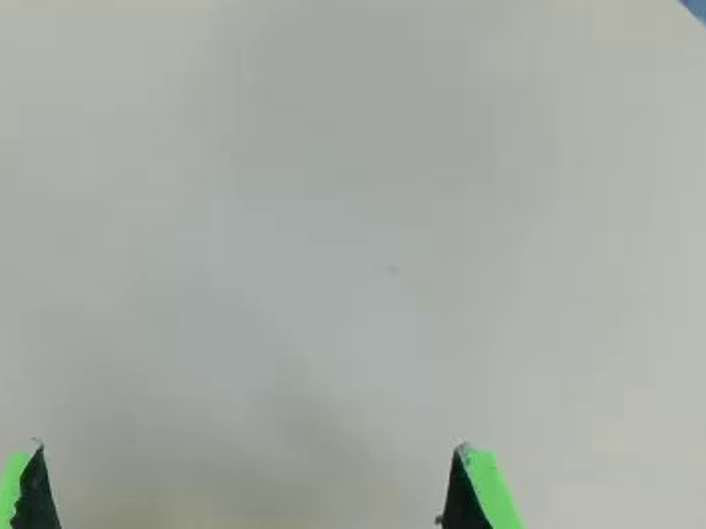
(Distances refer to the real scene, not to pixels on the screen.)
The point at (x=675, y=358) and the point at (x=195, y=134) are 23.0 cm apart.
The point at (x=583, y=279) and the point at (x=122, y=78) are 20.4 cm apart.
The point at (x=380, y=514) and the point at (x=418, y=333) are 6.9 cm apart.
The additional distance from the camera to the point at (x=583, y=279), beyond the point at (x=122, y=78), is 4.4 cm.
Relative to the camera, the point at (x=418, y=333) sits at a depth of 27.3 cm.
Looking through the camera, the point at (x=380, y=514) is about 25.8 cm away.
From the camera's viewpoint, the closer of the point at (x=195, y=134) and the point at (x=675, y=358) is the point at (x=195, y=134).
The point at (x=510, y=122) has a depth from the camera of 30.1 cm.
